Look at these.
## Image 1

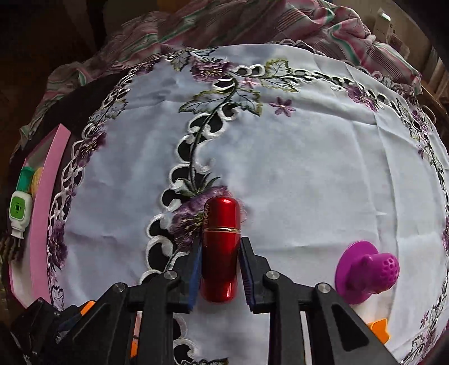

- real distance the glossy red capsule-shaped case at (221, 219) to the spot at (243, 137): 87mm
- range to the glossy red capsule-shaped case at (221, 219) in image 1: 108mm
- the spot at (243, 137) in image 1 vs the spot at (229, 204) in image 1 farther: the spot at (243, 137) in image 1
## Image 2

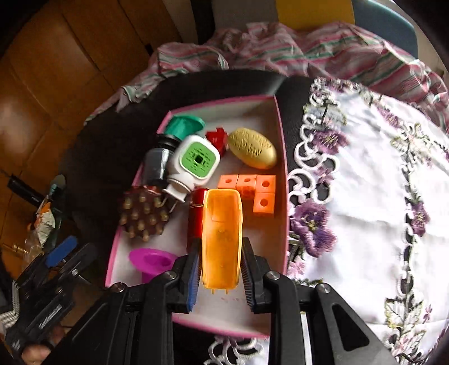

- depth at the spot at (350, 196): 160mm
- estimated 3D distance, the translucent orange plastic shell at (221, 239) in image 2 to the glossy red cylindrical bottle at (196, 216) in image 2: 71mm
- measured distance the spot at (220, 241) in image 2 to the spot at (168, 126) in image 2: 208mm
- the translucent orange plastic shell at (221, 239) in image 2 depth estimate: 106mm
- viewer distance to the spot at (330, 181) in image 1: 132mm
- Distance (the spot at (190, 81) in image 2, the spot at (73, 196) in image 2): 454mm
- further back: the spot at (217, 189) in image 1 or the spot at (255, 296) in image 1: the spot at (217, 189) in image 1
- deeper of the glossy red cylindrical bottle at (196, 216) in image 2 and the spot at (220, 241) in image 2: the glossy red cylindrical bottle at (196, 216) in image 2
